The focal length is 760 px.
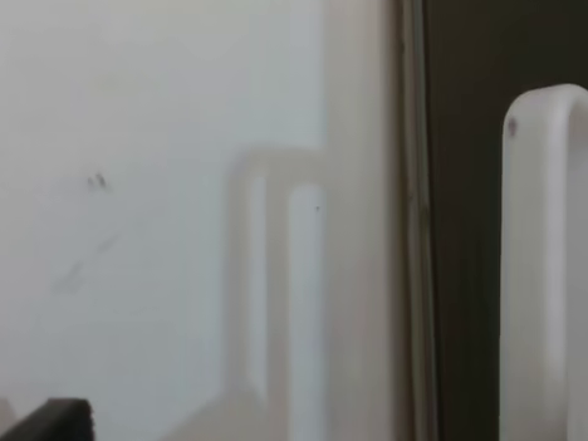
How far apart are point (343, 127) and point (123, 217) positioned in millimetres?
62

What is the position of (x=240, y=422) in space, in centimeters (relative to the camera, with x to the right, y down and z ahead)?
(-1.1, 4.0, 15.2)

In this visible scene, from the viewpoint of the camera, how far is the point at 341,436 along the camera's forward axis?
170mm

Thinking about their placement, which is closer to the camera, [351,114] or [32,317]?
[32,317]

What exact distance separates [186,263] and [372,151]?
0.198ft

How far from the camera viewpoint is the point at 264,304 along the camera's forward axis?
0.159 m

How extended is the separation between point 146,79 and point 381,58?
68 mm

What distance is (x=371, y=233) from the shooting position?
0.182m

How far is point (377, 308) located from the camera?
7.14 inches

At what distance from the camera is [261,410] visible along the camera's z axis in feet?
0.512

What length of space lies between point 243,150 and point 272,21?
0.030 meters

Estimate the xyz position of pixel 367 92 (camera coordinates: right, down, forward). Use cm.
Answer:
(1.8, -3.1, 18.6)

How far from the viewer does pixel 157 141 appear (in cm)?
14.6

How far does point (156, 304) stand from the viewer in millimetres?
142

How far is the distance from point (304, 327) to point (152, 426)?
0.133 ft

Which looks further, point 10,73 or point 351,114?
point 351,114

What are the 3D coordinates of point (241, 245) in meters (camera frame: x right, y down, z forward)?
(-0.011, 0.005, 0.156)

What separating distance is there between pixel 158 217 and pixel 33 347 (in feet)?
0.105

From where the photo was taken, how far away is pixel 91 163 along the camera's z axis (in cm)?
13.6

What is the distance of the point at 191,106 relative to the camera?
15.1 centimetres
